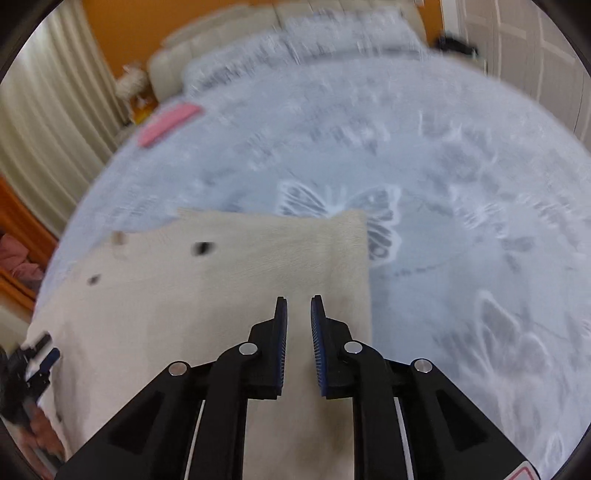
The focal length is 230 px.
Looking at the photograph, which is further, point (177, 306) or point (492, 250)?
point (177, 306)

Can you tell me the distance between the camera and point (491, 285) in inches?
5.54

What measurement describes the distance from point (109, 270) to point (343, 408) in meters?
0.378

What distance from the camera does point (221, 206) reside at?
0.928 ft

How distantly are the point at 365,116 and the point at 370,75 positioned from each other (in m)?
0.343

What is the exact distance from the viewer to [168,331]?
7.55 inches

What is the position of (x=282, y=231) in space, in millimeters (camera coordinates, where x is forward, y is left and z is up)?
(228, 13, 17)

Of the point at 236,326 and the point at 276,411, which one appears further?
the point at 236,326

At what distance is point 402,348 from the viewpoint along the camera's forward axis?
141mm

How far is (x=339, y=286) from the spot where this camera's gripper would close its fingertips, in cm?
6.1

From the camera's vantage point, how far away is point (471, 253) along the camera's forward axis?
16.2 cm

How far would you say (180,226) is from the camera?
0.279 metres

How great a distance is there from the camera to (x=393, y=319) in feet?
0.507

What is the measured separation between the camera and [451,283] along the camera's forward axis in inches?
6.11

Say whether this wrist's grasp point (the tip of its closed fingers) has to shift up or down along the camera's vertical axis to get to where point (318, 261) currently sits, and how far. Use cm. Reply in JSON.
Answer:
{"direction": "up", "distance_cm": 2.6}

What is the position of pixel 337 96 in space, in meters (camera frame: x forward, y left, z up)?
(0.428, -0.093, 0.343)

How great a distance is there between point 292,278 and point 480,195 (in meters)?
0.229

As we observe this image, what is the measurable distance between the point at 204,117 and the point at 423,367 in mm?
757

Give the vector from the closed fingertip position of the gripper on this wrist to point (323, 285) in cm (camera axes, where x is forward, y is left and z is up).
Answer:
(5.6, -2.1, 0.7)

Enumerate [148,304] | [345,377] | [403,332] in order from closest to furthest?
[345,377] < [403,332] < [148,304]

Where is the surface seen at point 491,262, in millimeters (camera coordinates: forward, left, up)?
(151, -177, -12)

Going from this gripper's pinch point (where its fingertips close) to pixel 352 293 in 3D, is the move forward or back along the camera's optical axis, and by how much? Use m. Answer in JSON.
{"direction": "forward", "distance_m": 0.044}

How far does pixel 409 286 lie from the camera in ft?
0.543

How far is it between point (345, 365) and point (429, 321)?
0.109 m

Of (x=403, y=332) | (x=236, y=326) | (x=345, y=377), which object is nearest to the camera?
(x=345, y=377)

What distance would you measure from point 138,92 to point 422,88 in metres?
1.898

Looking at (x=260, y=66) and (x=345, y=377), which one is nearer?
(x=345, y=377)
